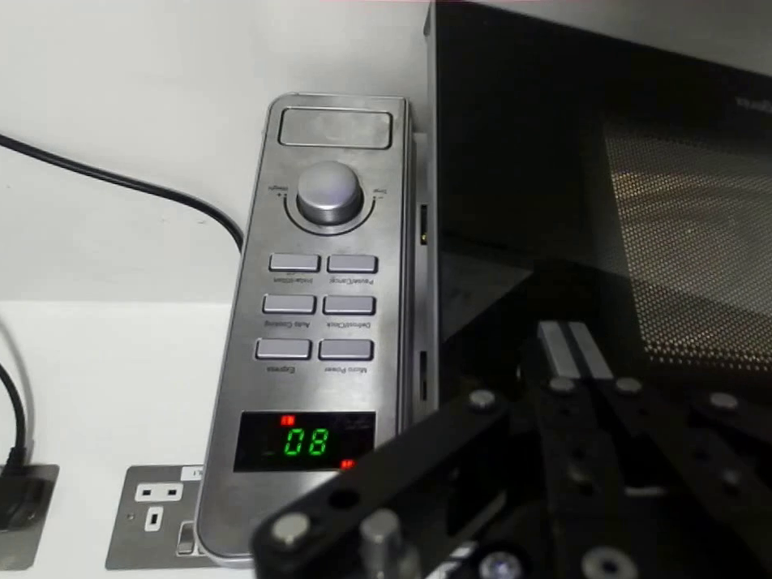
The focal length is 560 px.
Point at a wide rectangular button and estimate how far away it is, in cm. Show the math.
Position in the image: (341, 305)
Edges: (323, 304), (374, 306)
Size in pixels = √((374 − 323)² + (306 − 304)²) = 51 px
Real size ≈ 2.3 cm
Distance from the camera = focal length × real size ÷ size in pixels = 560 × 2.3 ÷ 51 = 25.3 cm
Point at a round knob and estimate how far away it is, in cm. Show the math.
Position in the image: (327, 185)
Edges: (329, 161), (329, 225)
Size in pixels = 225 − 161 = 64 px
Real size ≈ 3.2 cm
Distance from the camera = focal length × real size ÷ size in pixels = 560 × 3.2 ÷ 64 = 28.0 cm
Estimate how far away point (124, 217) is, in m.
0.436
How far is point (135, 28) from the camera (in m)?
0.289
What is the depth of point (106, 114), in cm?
34.1
